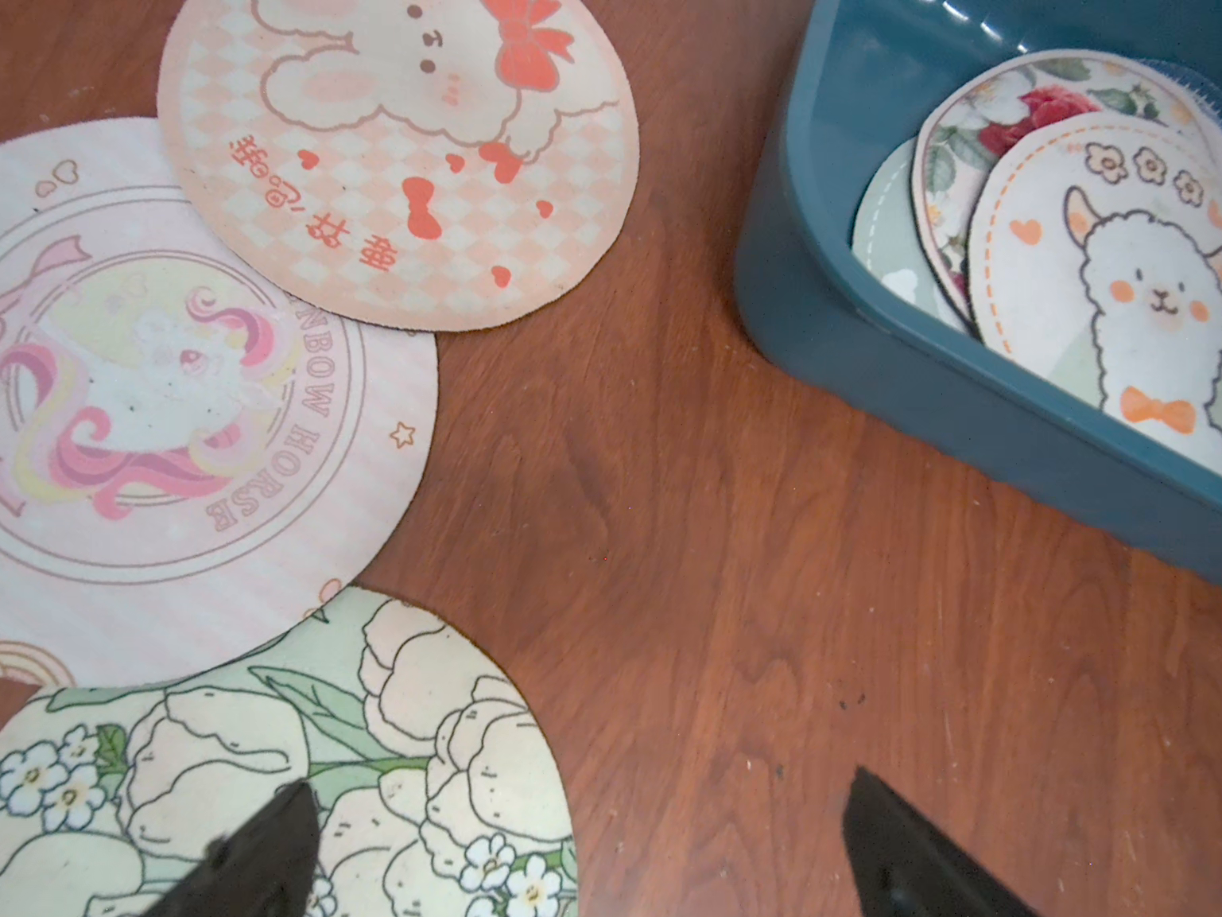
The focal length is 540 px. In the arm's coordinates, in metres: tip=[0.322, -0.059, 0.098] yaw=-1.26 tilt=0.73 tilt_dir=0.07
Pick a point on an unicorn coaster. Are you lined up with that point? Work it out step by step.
Unicorn coaster: pixel (106, 395)
Where the gripper would land if lowered straight down: (534, 717)
Gap right in the picture ≈ -0.137 m
Gap up in the picture ≈ 0.093 m
Picture right, in the arm's axes = (cos(yaw), sin(yaw)) = (cos(-1.26), sin(-1.26)) = (0.306, -0.952)
Picture up, in the arm's axes = (-sin(yaw), cos(yaw)) = (0.952, 0.306)
Move = gap right × picture right + gap up × picture up = -0.137 × (0.306, -0.952) + 0.093 × (0.952, 0.306) = (0.047, 0.159) m
New position = tip + move = (0.322, -0.059) + (0.047, 0.159) = (0.369, 0.100) m
Length of the move = √(0.047² + 0.159²) = 0.166 m
Lined up (within 0.02 m)? 0.166 ≥ 0.02, so no
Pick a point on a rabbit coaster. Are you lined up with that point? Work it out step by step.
Rabbit coaster: pixel (397, 150)
Where the gripper would land if lowered straight down: (534, 717)
Gap right in the picture ≈ -0.057 m
Gap up in the picture ≈ 0.189 m
Picture right, in the arm's axes = (cos(yaw), sin(yaw)) = (cos(-1.26), sin(-1.26)) = (0.306, -0.952)
Picture up, in the arm's axes = (-sin(yaw), cos(yaw)) = (0.952, 0.306)
Move = gap right × picture right + gap up × picture up = -0.057 × (0.306, -0.952) + 0.189 × (0.952, 0.306) = (0.162, 0.112) m
New position = tip + move = (0.322, -0.059) + (0.162, 0.112) = (0.484, 0.053) m
Length of the move = √(0.162² + 0.112²) = 0.197 m
Lined up (within 0.02 m)? 0.197 ≥ 0.02, so no
